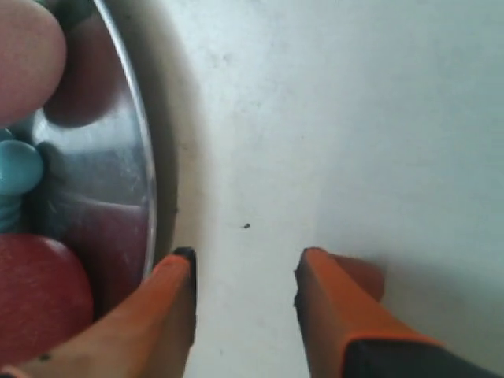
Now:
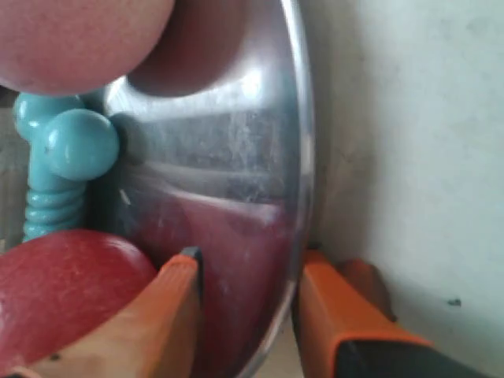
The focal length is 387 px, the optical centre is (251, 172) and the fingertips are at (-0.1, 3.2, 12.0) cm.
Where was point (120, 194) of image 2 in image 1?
[48, 205]
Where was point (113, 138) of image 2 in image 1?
[38, 161]
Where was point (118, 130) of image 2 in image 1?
[42, 155]
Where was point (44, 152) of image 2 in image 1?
out of view
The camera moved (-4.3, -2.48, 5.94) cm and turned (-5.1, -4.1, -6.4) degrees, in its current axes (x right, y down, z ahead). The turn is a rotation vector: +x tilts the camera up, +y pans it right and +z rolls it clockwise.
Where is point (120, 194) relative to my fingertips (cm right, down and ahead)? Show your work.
Same point in image 1: (48, 205)
Lens distortion: small
Corrected for the turn = (48, 205) rotated by (5.1, 4.1, 6.4) degrees = (82, 149)
Disparity in y = 149 − 194 = -45 px
Pixels from centre = 149 − 172 = -23 px
Depth = (focal length × move down − pixels from centre × move ahead) / disparity = (387 × (-2.48) − (-23) × 5.94) / (-45) = (-959.76 − (-136.62)) / (-45) = -823.14 / (-45) = 18.3 cm
Right of the camera = (x − centre x) × depth / focal length = (120 − 251) × 18.3 / 387 = -6.2 cm
Down from the camera = (y − centre y) × depth / focal length = (194 − 172) × 18.3 / 387 = 1.0 cm
Offset = (right, down, depth) − fingertips = (-6.2, 1.0, 18.3) − (-0.1, 3.2, 12.0) = (-6.1, -2.2, 6.3) cm
Would closing now pinch that exact spot? no
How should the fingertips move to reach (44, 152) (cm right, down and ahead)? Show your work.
Same point in image 1: out of view, so can't triangulate
Depth ≈ 16.6 cm
Right of the camera = (x − centre x) × depth / focal length = (44 − 251) × 16.6 / 387 = -8.9 cm
Down from the camera = (y − centre y) × depth / focal length = (152 − 172) × 16.6 / 387 = -0.9 cm
Offset = (right, down, depth) − fingertips = (-8.9, -0.9, 16.6) − (-0.1, 3.2, 12.0) = (-8.8, -4.1, 4.6) cm
Would closing now pinch that exact spot? no
